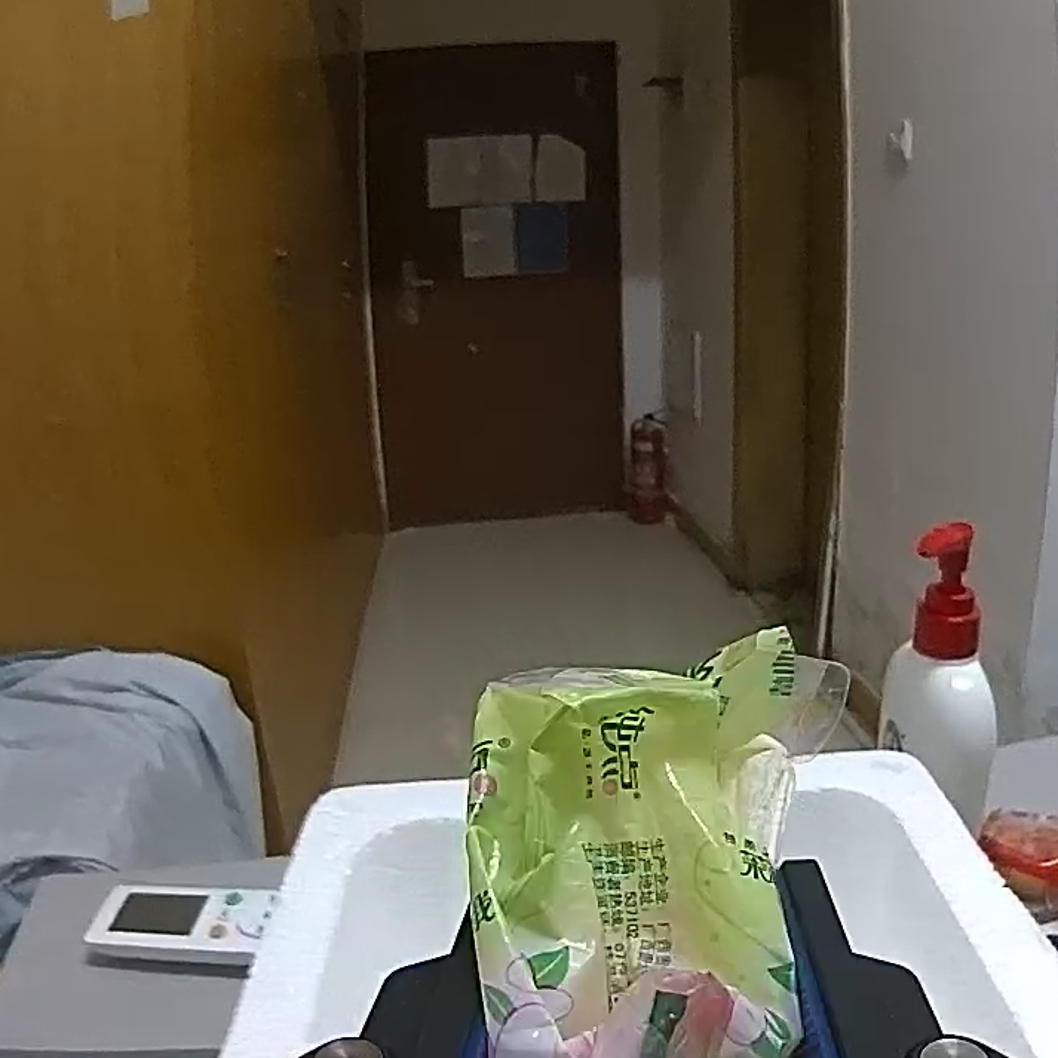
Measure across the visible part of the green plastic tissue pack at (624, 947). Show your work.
Actual size ≈ 3.5 cm
Edge pixels: (475, 934), (792, 963)
Apparent size = √((792 − 475)² + (963 − 934)²) = 318 px
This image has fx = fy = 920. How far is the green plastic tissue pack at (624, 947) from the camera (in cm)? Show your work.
Depth = focal length × actual size / apparent size = 920 × 3.5 / 318 = 10.1 cm
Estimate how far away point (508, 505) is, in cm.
386.6
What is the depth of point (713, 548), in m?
3.260
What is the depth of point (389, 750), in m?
2.106
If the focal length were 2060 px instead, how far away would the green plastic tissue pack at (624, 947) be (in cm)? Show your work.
Depth = focal length × actual size / apparent size = 2060 × 3.5 / 318 = 22.7 cm
